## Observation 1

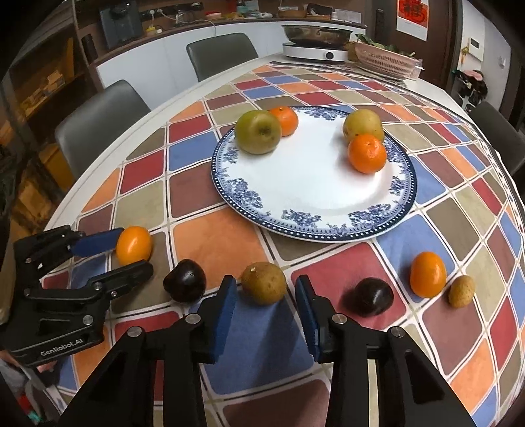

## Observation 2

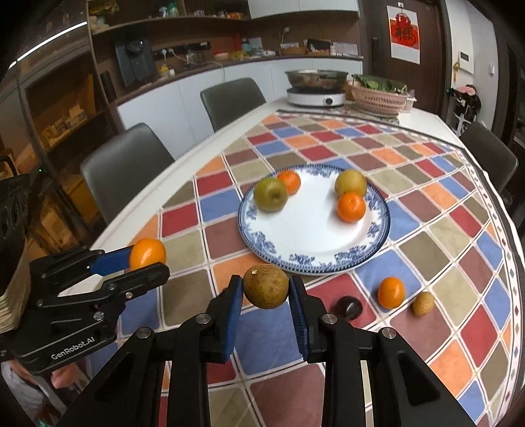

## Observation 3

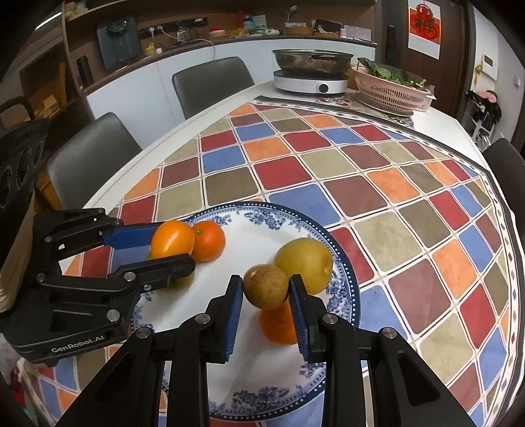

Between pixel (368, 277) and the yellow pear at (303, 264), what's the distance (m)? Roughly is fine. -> 0.08 m.
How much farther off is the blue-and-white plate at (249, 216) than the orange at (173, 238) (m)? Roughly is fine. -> 0.09 m.
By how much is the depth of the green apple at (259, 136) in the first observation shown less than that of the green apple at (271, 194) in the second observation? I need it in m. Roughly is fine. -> 0.09 m.
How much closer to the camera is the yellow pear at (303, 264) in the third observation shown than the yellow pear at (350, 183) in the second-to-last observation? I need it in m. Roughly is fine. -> 0.12 m.
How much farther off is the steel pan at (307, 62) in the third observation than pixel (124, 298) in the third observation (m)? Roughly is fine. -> 0.33 m.
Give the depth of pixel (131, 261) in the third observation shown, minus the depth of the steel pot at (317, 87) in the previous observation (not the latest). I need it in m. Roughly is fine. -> -0.39 m.
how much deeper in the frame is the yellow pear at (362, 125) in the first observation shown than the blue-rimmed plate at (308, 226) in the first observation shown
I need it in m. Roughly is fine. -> 0.03 m.
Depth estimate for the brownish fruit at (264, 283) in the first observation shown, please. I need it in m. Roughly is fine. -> 0.11 m.
